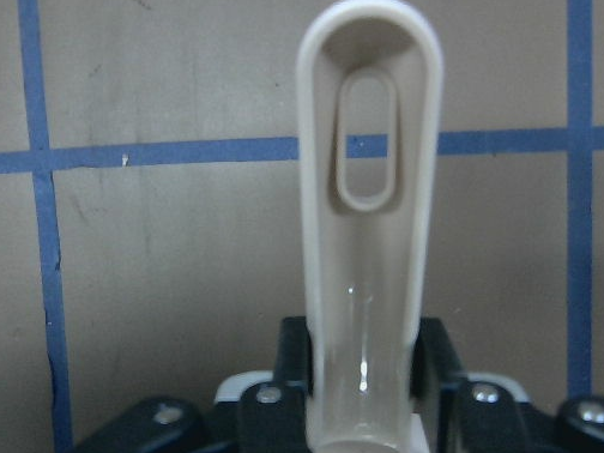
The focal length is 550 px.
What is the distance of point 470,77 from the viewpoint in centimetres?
22.6

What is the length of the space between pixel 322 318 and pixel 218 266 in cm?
10.9

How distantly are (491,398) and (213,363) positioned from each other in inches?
6.53

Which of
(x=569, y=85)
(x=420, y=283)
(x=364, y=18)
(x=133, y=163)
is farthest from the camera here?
(x=133, y=163)

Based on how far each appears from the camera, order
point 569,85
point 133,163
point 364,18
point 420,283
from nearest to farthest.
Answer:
point 364,18
point 420,283
point 569,85
point 133,163

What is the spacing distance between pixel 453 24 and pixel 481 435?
181 mm

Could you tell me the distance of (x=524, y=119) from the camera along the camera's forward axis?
223 millimetres

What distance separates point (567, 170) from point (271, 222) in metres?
0.124

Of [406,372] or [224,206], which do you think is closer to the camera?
[406,372]

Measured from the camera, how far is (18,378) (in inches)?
10.50

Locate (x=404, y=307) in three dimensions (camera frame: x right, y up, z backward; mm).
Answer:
(27, -21, -144)

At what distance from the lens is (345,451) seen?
0.216 metres

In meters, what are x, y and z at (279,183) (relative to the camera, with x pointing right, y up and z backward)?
(-0.010, 0.019, -0.242)

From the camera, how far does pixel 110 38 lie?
250 mm

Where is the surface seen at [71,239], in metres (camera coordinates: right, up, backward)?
(-0.106, -0.006, -0.259)

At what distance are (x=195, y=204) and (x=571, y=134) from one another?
0.160 metres

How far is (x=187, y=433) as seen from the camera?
98 mm

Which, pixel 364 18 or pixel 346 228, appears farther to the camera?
pixel 346 228

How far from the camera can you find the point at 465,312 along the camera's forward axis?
23.0cm

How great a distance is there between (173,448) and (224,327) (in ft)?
0.500

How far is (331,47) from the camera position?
0.125 m

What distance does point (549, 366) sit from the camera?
22.5cm

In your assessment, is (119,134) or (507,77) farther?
(119,134)
